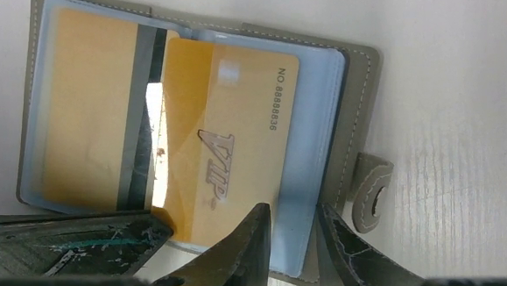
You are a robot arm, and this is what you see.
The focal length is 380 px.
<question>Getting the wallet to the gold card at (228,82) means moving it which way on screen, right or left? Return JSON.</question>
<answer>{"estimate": "left"}</answer>
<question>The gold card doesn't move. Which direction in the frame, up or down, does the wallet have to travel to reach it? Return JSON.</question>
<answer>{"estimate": "up"}</answer>
